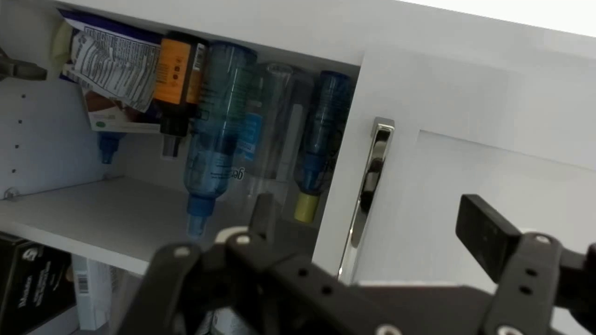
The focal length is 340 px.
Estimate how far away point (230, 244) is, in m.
0.113
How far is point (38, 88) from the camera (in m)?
0.426
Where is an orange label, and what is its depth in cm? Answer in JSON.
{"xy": [174, 54], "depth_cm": 32.1}
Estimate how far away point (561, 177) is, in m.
0.257
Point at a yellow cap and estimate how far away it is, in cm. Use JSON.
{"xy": [307, 203], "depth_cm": 40.5}
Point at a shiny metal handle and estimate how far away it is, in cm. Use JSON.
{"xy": [383, 127], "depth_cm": 24.2}
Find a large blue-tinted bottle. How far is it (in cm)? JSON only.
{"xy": [230, 57], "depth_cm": 32.5}
